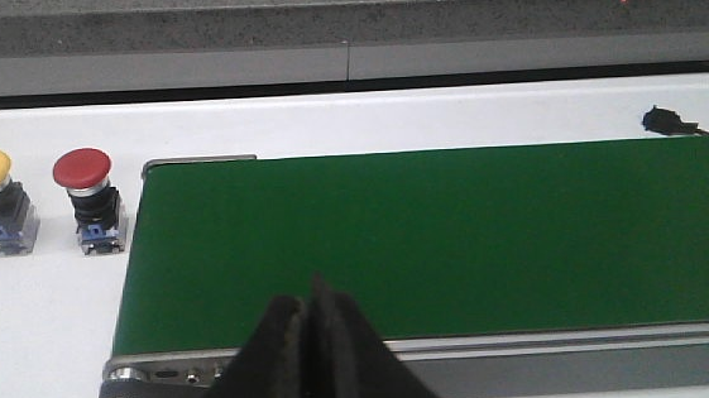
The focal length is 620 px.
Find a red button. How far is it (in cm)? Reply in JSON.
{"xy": [81, 168], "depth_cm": 42.2}
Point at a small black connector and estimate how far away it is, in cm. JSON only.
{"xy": [662, 121], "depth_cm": 55.1}
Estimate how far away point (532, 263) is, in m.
0.365
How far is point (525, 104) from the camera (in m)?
0.586
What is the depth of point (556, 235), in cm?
38.0
